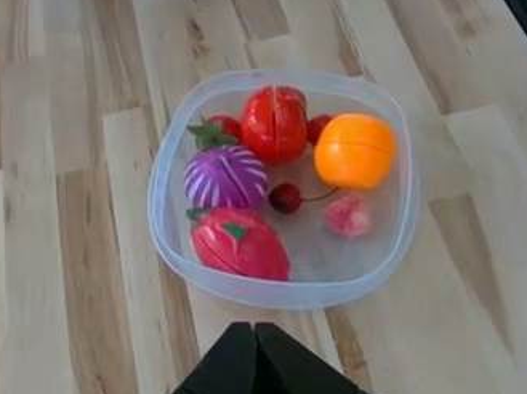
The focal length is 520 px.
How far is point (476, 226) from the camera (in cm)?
36.0
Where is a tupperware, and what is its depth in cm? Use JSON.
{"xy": [177, 255], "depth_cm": 36.3}
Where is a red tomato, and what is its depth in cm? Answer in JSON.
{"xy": [276, 122], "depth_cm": 35.5}
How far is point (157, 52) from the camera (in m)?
0.458
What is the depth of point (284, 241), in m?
0.370
